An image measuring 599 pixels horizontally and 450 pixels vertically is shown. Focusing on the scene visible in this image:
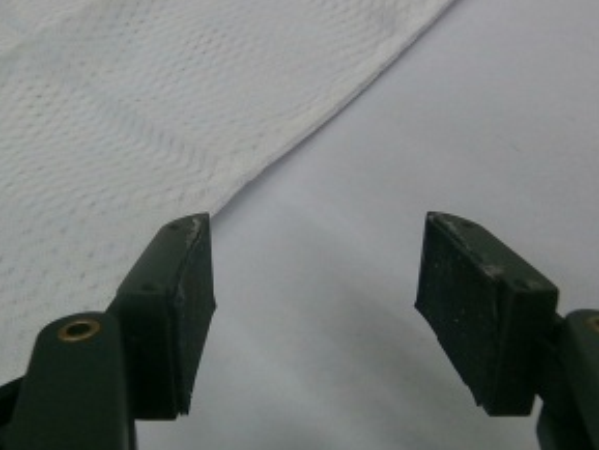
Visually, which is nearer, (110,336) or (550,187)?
(110,336)

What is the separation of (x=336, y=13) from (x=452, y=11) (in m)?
0.053

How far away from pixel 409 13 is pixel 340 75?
50mm

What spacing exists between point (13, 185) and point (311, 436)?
0.537ft

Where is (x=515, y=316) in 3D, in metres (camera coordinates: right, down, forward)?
(0.034, 0.014, 0.071)

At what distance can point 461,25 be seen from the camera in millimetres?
199

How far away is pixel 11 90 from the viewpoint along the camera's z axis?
229 mm

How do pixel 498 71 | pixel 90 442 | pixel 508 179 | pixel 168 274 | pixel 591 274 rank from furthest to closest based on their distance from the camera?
pixel 498 71 → pixel 508 179 → pixel 591 274 → pixel 168 274 → pixel 90 442

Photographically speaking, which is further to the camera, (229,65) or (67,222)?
(229,65)

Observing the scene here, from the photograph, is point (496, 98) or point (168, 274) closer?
point (168, 274)

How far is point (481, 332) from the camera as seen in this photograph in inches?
3.01

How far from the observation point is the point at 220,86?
0.666ft

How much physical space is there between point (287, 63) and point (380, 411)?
0.494 feet

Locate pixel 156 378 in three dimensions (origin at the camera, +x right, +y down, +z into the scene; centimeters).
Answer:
(-2.3, 2.5, 7.1)

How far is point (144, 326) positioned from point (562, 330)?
65 mm

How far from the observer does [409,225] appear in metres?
0.151

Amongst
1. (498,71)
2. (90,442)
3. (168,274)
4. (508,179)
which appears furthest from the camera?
(498,71)

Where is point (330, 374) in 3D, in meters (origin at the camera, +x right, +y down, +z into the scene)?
(0.009, 0.043, 0.129)

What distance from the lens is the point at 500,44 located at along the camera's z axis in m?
0.189

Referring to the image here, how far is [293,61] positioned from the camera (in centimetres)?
20.3

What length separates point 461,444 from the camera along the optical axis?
0.114 metres

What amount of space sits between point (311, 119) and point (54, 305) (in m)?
0.119

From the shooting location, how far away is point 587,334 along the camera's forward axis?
6.7cm
